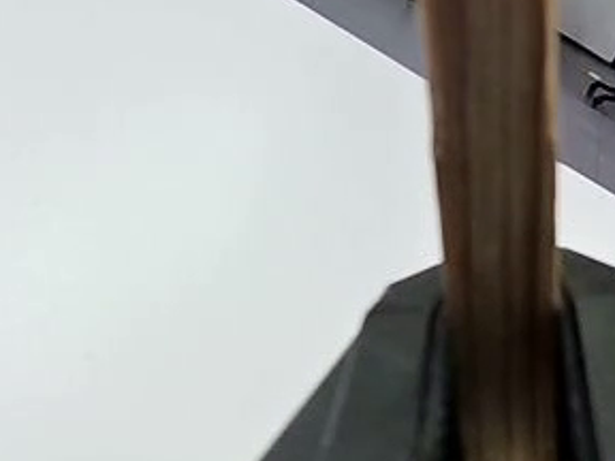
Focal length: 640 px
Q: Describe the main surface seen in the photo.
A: It is a plain, smooth white surface with a straight edge, and a grey area lies beyond it.
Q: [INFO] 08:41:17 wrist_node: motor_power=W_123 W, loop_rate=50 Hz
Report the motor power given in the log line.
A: W_123 W
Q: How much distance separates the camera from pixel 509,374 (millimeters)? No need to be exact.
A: 68
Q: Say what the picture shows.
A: A blurry brown piece with a wood-like grain stands upright in front of dark gripper parts, over a white surface with a grey area beyond its edge.
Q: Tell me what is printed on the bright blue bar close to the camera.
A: The bar close to the camera is brown with a wood-like grain, not bright blue, and no print can be seen on it.
